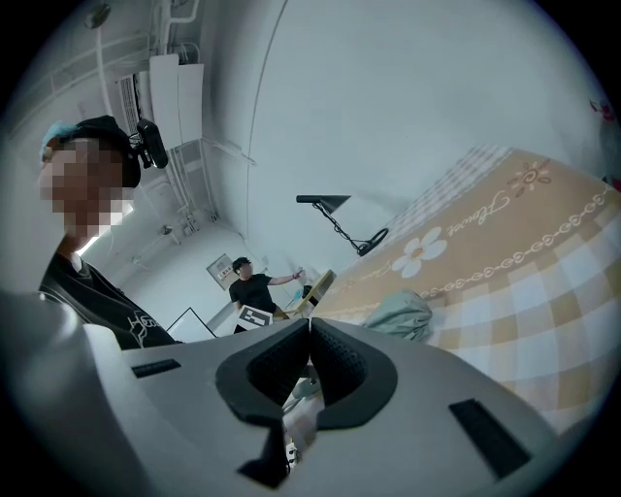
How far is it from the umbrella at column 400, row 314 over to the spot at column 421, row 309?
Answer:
0.03 m
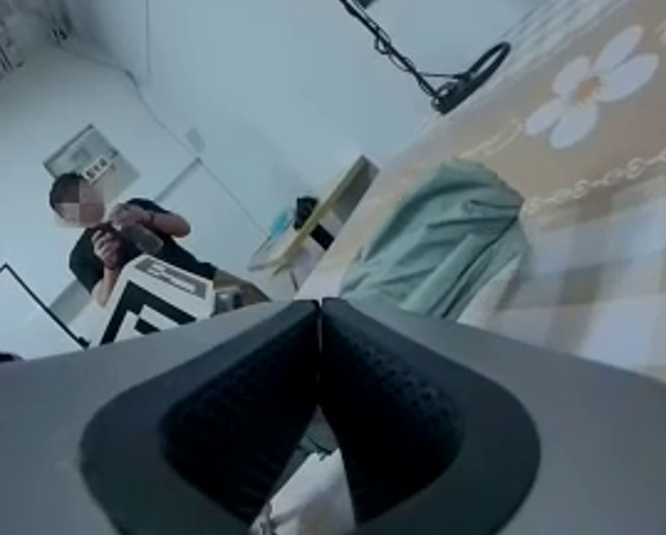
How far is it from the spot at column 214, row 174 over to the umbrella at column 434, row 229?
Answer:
2.78 m
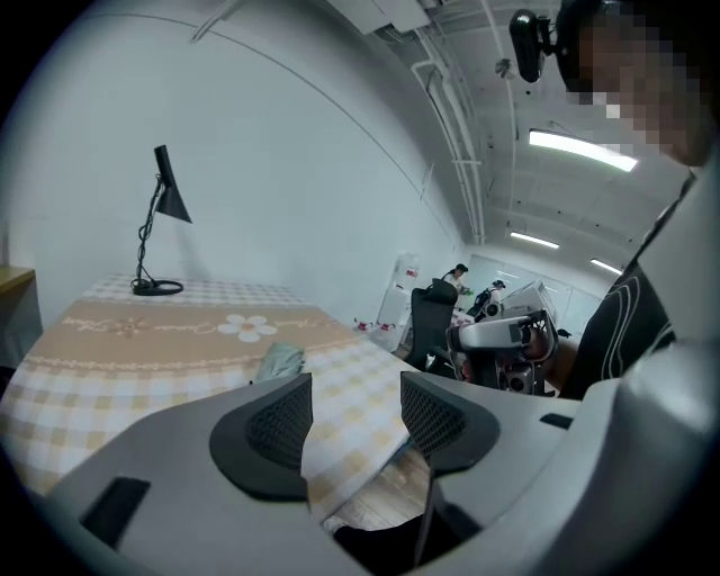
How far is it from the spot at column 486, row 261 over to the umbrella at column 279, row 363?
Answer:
5.68 m
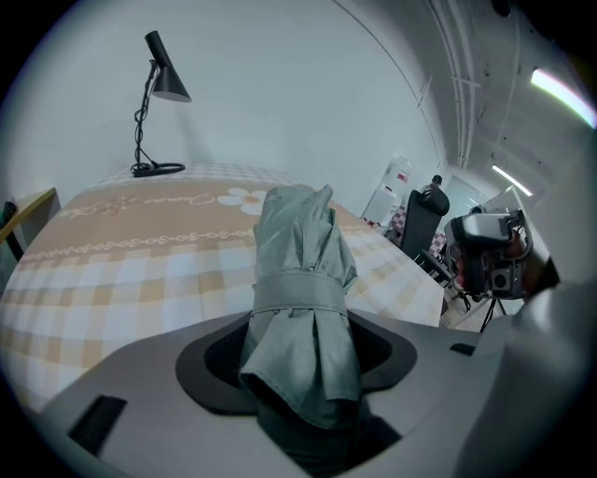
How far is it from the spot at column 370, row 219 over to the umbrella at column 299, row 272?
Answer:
1.89 m
